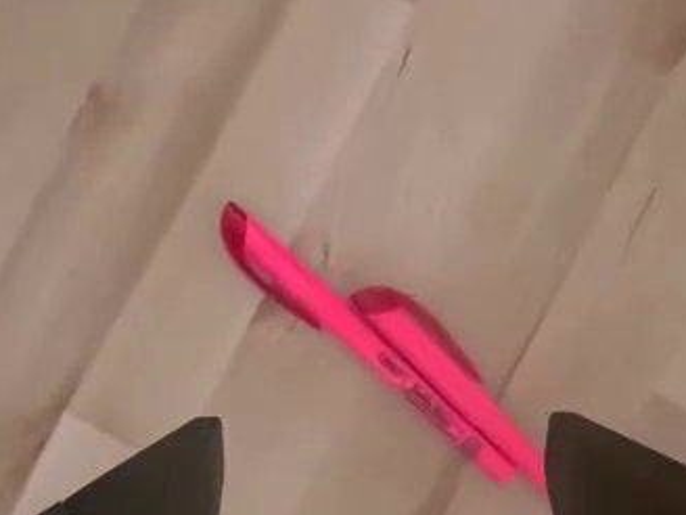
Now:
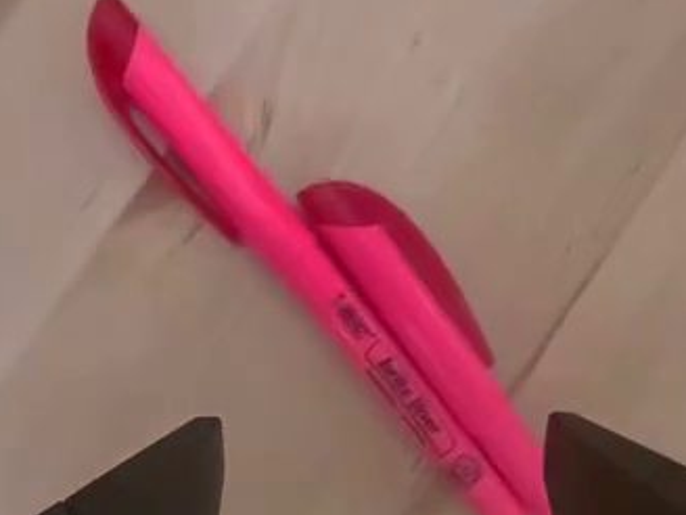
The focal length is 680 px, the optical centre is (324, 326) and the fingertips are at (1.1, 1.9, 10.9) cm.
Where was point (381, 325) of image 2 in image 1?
[409, 366]
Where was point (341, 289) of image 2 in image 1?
[382, 348]
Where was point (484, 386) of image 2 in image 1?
[477, 394]
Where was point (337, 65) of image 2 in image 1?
[364, 213]
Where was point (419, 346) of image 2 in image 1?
[433, 375]
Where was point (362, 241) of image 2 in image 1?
[391, 319]
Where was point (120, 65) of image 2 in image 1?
[240, 242]
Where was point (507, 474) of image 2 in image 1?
[500, 446]
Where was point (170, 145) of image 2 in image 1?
[273, 280]
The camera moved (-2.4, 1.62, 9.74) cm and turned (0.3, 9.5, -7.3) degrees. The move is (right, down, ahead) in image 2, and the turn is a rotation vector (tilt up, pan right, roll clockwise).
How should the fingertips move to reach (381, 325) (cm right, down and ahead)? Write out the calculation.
Match in image 1: (409, 366)
Lens distortion: small
Without the rotation = (409, 366) rotated by (-0.3, -9.5, 7.3) degrees = (290, 373)
Parallax in x = 290 - 381 = -91 px
Pixels from centre = 290 - 324 = -34 px
Depth = (focal length * move right - pixels from centre * move ahead) / parallax = (680 * (-2.4) - (-34) * 9.74) / (-91) = (-1632 - (-331.16)) / (-91) = -1300.84 / (-91) = 14.3 cm
Right of the camera = (x - centre x) * depth / focal length = (381 - 324) * 14.3 / 680 = 1.2 cm
Down from the camera = (y - centre y) * depth / focal length = (325 - 326) * 14.3 / 680 = 0.0 cm
From the fingertips = (right, down, depth) - fingertips = (1.2, 0.0, 14.3) - (1.1, 1.9, 10.9) = (0.1, -1.9, 3.4) cm
Would the fingertips close on that exact spot? no
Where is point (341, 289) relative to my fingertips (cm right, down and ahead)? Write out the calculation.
Match in image 1: (382, 348)
Lens distortion: small
Without the rotation = (382, 348) rotated by (-0.3, -9.5, 7.3) degrees = (266, 352)
Parallax in x = 266 - 341 = -75 px
Pixels from centre = 266 - 324 = -58 px
Depth = (focal length * move right - pixels from centre * move ahead) / parallax = (680 * (-2.4) - (-58) * 9.74) / (-75) = (-1632 - (-564.92)) / (-75) = -1067.08 / (-75) = 14.2 cm
Right of the camera = (x - centre x) * depth / focal length = (341 - 324) * 14.2 / 680 = 0.4 cm
Down from the camera = (y - centre y) * depth / focal length = (289 - 326) * 14.2 / 680 = -0.8 cm
From the fingertips = (right, down, depth) - fingertips = (0.4, -0.8, 14.2) - (1.1, 1.9, 10.9) = (-0.7, -2.7, 3.3) cm
Would the fingertips close on that exact spot? no
